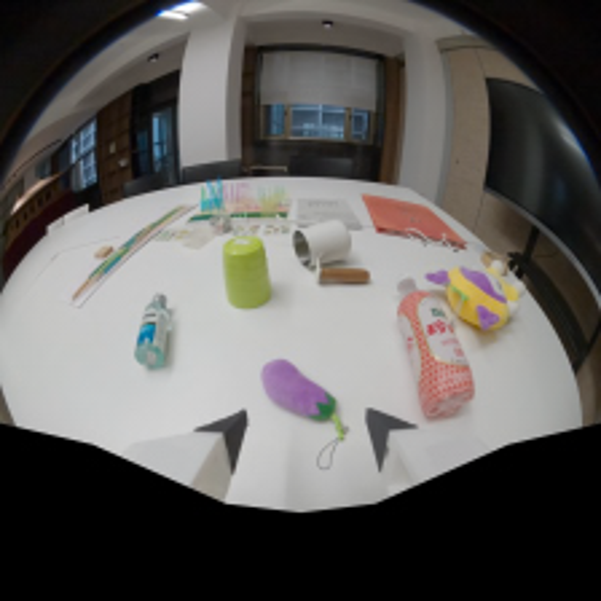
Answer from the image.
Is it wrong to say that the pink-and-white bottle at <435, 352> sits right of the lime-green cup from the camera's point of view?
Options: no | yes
no
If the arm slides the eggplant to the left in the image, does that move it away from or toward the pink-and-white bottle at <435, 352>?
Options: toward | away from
away from
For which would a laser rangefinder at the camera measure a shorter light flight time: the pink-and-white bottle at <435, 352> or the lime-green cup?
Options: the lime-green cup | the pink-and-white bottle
the pink-and-white bottle
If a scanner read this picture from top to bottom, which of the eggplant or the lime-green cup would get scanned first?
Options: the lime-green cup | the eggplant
the lime-green cup
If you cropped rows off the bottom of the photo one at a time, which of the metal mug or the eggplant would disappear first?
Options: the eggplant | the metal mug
the eggplant
